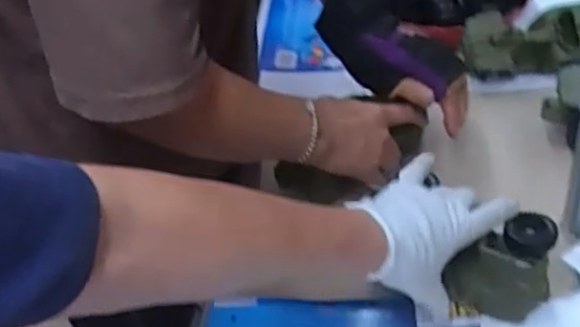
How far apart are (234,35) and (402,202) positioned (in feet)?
1.01

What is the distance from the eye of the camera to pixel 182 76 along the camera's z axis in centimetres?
43.8

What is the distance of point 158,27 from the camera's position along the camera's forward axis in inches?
16.28

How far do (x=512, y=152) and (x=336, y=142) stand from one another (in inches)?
9.33

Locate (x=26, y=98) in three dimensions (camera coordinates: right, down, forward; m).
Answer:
(-0.217, -0.054, 0.581)

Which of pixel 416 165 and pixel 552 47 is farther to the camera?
pixel 552 47

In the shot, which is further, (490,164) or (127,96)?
(490,164)

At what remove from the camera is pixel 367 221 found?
503 mm

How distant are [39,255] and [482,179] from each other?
60.6 cm

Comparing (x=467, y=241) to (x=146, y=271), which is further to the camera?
(x=467, y=241)

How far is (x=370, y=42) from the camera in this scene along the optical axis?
71.2cm

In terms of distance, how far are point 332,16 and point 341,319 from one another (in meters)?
0.33

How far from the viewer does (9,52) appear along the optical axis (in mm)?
551

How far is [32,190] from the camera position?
0.958 feet

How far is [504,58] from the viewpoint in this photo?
0.83m

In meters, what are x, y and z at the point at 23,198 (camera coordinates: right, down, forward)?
(-0.107, 0.014, 0.284)

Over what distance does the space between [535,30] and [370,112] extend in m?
0.29

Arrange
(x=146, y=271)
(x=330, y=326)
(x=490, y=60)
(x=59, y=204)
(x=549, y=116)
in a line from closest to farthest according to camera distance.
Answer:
1. (x=59, y=204)
2. (x=146, y=271)
3. (x=330, y=326)
4. (x=549, y=116)
5. (x=490, y=60)

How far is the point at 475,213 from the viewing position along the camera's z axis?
0.56 metres

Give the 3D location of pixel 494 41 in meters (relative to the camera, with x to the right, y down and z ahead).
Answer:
(0.252, -0.150, 0.826)

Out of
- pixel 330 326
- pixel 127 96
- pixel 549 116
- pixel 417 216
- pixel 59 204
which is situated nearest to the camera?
pixel 59 204

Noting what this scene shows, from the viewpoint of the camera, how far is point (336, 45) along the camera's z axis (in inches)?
29.59

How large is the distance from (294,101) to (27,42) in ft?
0.72
